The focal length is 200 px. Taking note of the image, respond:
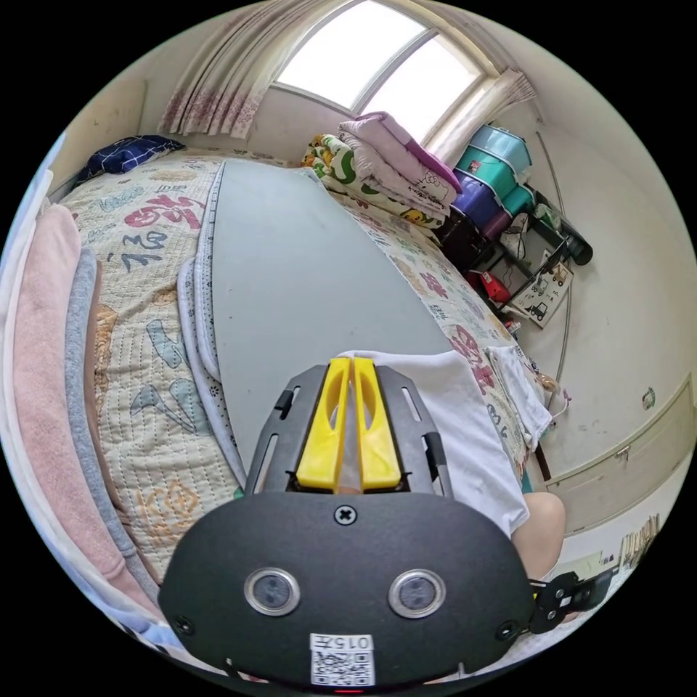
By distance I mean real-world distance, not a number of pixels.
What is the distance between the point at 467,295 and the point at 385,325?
37.43 inches

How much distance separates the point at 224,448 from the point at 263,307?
0.206 meters

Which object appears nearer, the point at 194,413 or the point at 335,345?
the point at 194,413

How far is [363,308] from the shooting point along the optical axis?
1.375ft

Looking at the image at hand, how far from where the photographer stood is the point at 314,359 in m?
0.290

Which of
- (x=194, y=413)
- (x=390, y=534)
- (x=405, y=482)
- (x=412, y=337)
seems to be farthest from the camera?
(x=412, y=337)

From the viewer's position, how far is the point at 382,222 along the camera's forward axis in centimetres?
108.2

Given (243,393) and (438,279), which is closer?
(243,393)

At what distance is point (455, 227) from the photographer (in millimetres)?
1621

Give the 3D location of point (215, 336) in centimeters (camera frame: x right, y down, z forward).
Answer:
(-17.3, -2.4, 22.7)

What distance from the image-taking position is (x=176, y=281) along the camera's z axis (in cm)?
25.5

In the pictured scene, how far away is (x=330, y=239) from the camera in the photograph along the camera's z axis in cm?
53.7

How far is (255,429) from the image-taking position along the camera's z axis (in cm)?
20.0

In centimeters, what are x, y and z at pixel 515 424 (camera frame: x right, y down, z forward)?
(58.2, 24.2, 55.5)

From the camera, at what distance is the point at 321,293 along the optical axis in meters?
0.378

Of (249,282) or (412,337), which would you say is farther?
(412,337)

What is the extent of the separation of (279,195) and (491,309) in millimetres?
2233

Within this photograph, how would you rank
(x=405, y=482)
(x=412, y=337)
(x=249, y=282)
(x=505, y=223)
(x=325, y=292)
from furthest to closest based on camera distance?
(x=505, y=223), (x=412, y=337), (x=325, y=292), (x=249, y=282), (x=405, y=482)

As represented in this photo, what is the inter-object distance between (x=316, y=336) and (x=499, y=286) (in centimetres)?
237.3

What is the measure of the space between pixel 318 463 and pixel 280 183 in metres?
1.079

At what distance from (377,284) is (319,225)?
0.286m

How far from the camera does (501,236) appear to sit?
1.702 meters

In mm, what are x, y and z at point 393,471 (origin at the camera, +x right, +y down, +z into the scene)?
(15, 40, 64)
